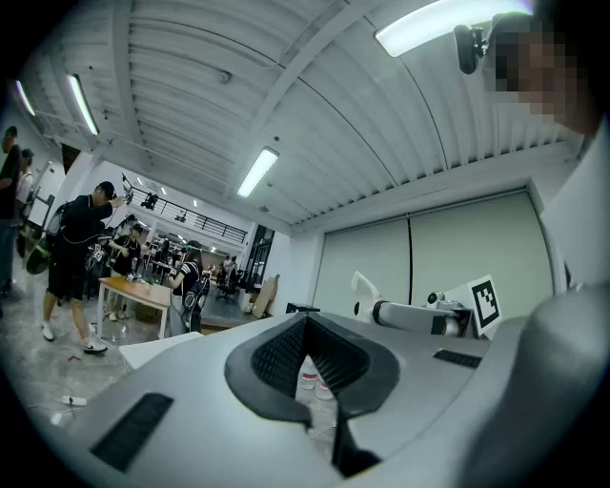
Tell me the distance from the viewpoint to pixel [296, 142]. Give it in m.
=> 1.53
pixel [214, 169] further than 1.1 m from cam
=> yes
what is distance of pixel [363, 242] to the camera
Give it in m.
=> 2.48
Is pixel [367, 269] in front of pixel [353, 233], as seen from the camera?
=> yes
